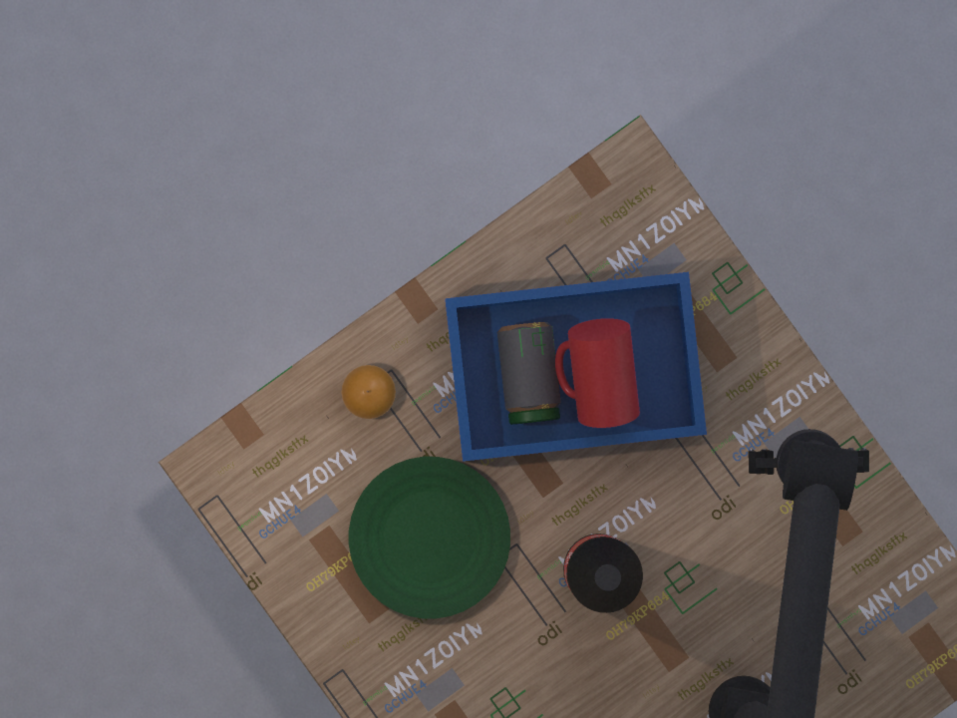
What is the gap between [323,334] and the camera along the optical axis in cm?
516.5

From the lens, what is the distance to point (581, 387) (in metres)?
4.266

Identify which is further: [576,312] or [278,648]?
[278,648]

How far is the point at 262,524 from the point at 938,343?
49.20 inches

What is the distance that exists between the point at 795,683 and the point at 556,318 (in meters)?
0.766

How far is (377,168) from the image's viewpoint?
203.61 inches

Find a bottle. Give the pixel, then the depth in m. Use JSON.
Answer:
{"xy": [602, 572], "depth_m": 4.065}

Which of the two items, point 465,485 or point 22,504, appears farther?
point 22,504

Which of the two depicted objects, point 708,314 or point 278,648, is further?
point 278,648

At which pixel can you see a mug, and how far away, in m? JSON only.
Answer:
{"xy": [601, 372], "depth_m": 4.245}

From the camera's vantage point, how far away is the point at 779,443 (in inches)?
172.46

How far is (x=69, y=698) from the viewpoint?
5151 millimetres

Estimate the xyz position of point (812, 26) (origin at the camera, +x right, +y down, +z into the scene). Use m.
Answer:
(0.491, -0.488, 5.178)

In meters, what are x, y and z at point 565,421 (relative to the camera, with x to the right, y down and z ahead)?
(0.108, 0.077, 4.378)

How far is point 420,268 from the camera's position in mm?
5168

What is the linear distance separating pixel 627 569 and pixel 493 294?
1.351 ft

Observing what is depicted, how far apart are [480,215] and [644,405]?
860mm

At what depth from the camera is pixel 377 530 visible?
14.336ft

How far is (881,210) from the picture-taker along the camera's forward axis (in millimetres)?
5171
